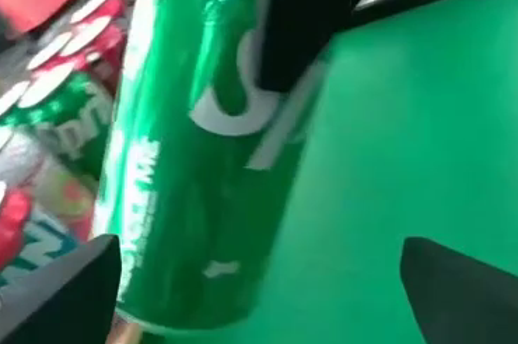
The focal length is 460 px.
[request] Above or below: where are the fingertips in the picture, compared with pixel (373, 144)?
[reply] The fingertips appear below pixel (373, 144) in the picture.
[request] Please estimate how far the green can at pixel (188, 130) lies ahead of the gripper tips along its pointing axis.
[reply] Something like 1.1 inches.
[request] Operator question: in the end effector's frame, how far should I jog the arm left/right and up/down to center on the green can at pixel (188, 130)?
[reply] You'd move 0.8 inches left and 0.9 inches up.
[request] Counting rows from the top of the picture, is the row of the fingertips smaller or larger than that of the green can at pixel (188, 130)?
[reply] The row number is larger for the fingertips.
